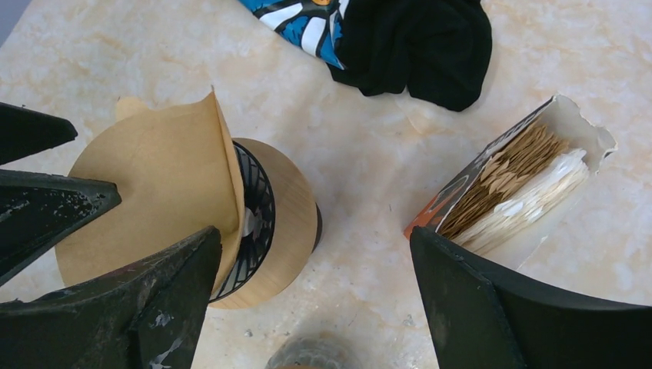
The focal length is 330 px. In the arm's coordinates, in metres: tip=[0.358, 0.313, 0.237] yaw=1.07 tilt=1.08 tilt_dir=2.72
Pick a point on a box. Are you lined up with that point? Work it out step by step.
Box: at (590, 137)
Spot straight below the gripper: (348, 246)
Gap right in the image ≈ 0.175 m
Gap up in the image ≈ 0.068 m
Image right, in the arm's axes = (cos(yaw), sin(yaw)) = (cos(1.07), sin(1.07)) = (0.480, 0.877)
Image up, in the arm's axes = (-sin(yaw), cos(yaw)) = (-0.877, 0.480)
Move = gap right × image right + gap up × image up = 0.175 × (0.480, 0.877) + 0.068 × (-0.877, 0.480) = (0.024, 0.186) m
New position = tip + move = (0.358, 0.313) + (0.024, 0.186) = (0.382, 0.499) m
Length of the move = √(0.024² + 0.186²) = 0.188 m
Lined up (within 0.02 m)? 0.188 ≥ 0.02, so no
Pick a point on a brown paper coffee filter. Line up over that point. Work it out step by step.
Brown paper coffee filter: at (164, 154)
Spot straight below the gripper: (348, 246)
Gap right in the image ≈ -0.069 m
Gap up in the image ≈ 0.035 m
Image right, in the arm's axes = (cos(yaw), sin(yaw)) = (cos(1.07), sin(1.07)) = (0.480, 0.877)
Image up, in the arm's axes = (-sin(yaw), cos(yaw)) = (-0.877, 0.480)
Move = gap right × image right + gap up × image up = -0.069 × (0.480, 0.877) + 0.035 × (-0.877, 0.480) = (-0.064, -0.044) m
New position = tip + move = (0.358, 0.313) + (-0.064, -0.044) = (0.294, 0.269) m
Length of the move = √((-0.064)² + (-0.044)²) = 0.078 m
Lined up before moving (within 0.02 m)? 0.078 ≥ 0.02, so no
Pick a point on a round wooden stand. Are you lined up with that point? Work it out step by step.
Round wooden stand: at (295, 237)
Spot straight below the gripper: (348, 246)
Gap right in the image ≈ -0.026 m
Gap up in the image ≈ 0.002 m
Image right, in the arm's axes = (cos(yaw), sin(yaw)) = (cos(1.07), sin(1.07)) = (0.480, 0.877)
Image up, in the arm's axes = (-sin(yaw), cos(yaw)) = (-0.877, 0.480)
Move = gap right × image right + gap up × image up = -0.026 × (0.480, 0.877) + 0.002 × (-0.877, 0.480) = (-0.014, -0.022) m
New position = tip + move = (0.358, 0.313) + (-0.014, -0.022) = (0.344, 0.291) m
Length of the move = √((-0.014)² + (-0.022)²) = 0.026 m
Lined up (within 0.02 m)? 0.026 ≥ 0.02, so no
